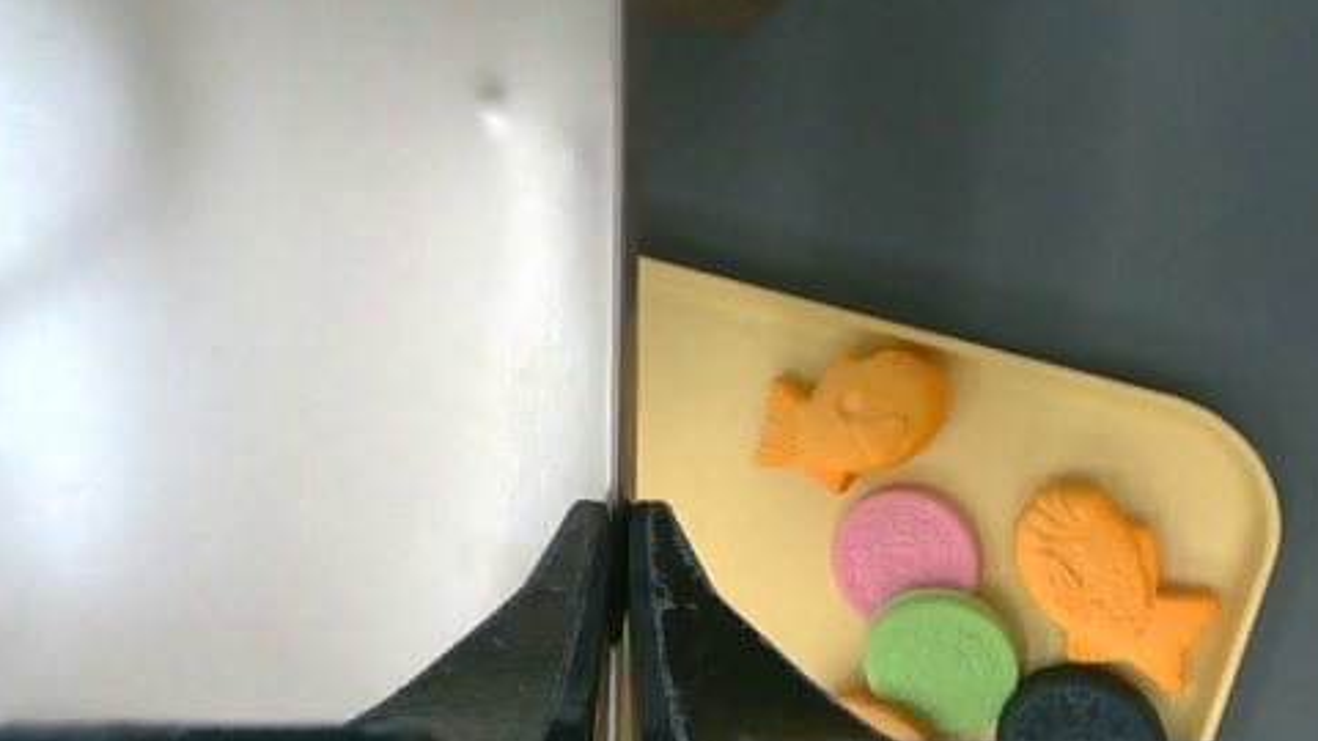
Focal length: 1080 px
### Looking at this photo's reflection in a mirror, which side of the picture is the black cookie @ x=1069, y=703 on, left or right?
left

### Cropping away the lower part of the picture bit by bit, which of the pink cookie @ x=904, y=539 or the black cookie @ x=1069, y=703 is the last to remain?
the pink cookie

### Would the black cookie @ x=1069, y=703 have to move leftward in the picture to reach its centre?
yes

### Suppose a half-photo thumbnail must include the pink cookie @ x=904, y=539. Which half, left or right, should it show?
right

